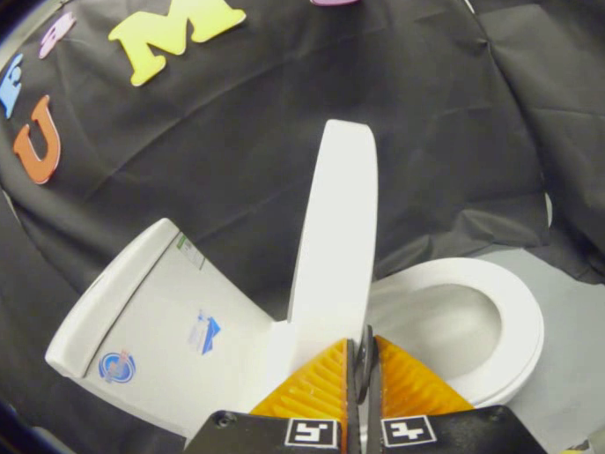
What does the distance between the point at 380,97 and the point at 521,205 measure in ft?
2.468

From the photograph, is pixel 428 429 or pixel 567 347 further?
pixel 567 347

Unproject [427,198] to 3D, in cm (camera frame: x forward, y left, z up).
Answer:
(100.2, -47.2, 12.6)

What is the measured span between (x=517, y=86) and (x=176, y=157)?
3.550ft

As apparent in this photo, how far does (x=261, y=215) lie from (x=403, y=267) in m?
0.631

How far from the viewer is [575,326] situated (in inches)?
18.01

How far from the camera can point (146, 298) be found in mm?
338

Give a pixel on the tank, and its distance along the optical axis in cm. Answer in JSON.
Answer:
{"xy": [158, 322], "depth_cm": 33.1}

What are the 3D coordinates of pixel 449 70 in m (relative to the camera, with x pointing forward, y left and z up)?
(0.692, -0.444, 0.597)

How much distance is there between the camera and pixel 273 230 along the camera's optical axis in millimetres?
1028

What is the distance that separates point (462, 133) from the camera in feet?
2.665

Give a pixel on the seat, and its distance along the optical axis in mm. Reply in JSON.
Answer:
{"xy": [492, 322], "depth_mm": 370}

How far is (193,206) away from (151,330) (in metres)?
0.681

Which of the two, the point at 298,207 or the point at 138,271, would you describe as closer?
the point at 138,271

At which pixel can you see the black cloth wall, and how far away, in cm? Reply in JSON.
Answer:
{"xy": [457, 128], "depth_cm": 80.8}

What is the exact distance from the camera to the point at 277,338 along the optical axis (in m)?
0.534

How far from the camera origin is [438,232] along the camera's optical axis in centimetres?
109.1

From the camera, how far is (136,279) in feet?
1.109

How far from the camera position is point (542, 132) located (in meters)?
0.572

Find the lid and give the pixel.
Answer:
[335, 234]

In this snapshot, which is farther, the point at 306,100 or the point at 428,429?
the point at 306,100
